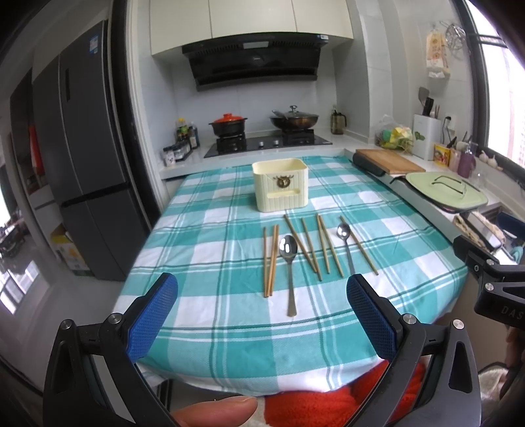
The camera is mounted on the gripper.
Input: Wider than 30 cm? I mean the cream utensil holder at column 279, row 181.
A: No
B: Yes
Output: A
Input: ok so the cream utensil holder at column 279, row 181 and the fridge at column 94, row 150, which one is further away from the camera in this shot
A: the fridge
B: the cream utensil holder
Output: A
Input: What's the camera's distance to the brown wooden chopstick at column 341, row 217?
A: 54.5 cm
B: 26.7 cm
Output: A
